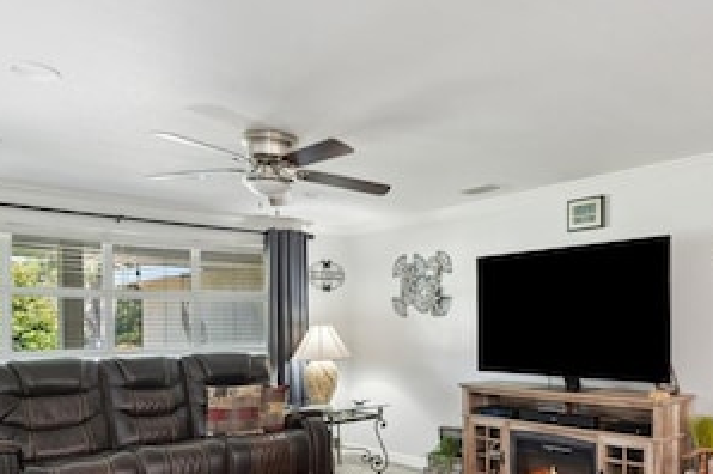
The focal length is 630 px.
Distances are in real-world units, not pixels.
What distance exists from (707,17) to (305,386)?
15.4 ft

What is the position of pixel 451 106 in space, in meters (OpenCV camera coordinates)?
(0.48, -0.60, 3.09)

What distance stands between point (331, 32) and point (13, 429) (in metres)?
3.27

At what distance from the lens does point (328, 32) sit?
2.40 m

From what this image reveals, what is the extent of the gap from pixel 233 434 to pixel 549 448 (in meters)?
2.25

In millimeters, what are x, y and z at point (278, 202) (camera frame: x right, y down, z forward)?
(-399, -163, 3645)

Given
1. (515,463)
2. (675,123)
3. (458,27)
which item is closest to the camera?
(458,27)

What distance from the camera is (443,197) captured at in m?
5.06

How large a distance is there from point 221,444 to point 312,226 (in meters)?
2.72

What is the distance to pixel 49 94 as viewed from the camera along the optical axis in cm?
313

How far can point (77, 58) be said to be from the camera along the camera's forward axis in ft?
8.94

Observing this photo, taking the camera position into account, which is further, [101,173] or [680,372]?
[101,173]

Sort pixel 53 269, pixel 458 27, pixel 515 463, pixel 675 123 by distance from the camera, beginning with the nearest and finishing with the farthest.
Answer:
1. pixel 458 27
2. pixel 675 123
3. pixel 515 463
4. pixel 53 269

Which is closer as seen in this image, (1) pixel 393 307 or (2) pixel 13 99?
(2) pixel 13 99

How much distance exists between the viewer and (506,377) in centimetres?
474

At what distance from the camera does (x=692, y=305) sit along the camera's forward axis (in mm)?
3650

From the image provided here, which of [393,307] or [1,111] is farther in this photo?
[393,307]

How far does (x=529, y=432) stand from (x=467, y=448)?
607mm

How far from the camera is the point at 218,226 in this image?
19.9 ft

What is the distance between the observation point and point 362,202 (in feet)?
17.4

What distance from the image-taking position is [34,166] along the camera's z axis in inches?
178

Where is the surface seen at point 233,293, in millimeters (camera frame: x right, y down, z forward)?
(-1130, 584, 6220)

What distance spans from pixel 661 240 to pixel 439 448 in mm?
2526
